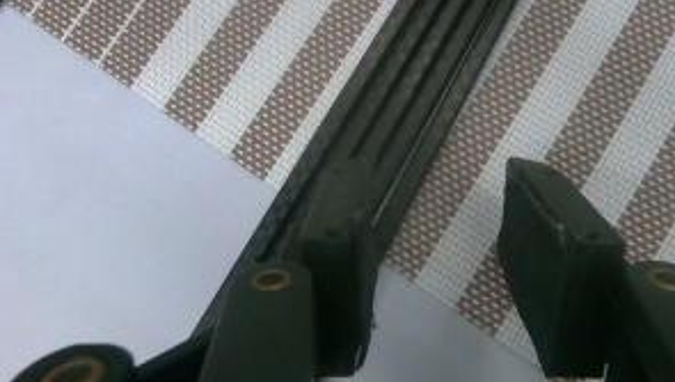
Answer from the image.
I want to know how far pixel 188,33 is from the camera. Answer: 13.8 centimetres
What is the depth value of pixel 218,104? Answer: 13.4 centimetres
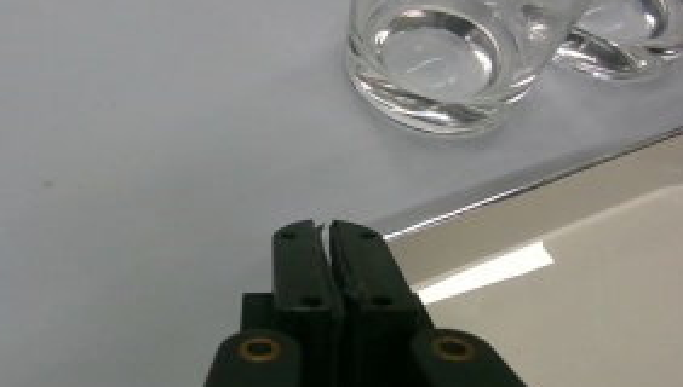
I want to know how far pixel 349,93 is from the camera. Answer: 18.7 centimetres
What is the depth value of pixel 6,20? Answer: 18.8 centimetres
